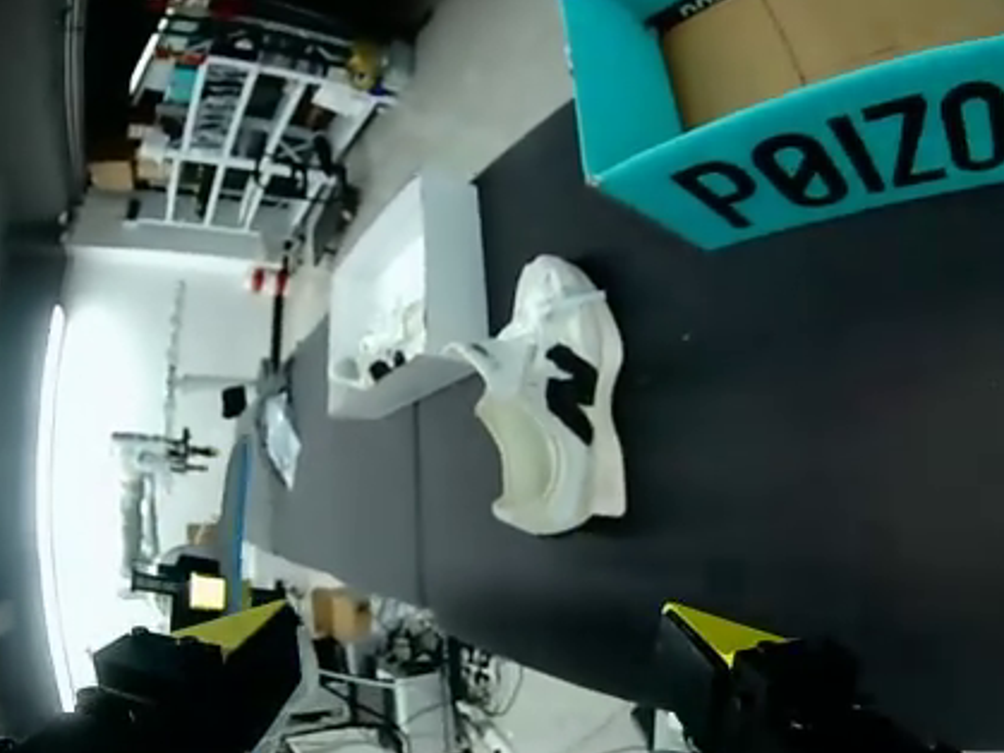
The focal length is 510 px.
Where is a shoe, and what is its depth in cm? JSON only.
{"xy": [549, 370], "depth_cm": 46.7}
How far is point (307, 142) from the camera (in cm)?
377.3
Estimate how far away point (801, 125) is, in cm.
20.6
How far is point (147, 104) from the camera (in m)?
3.00
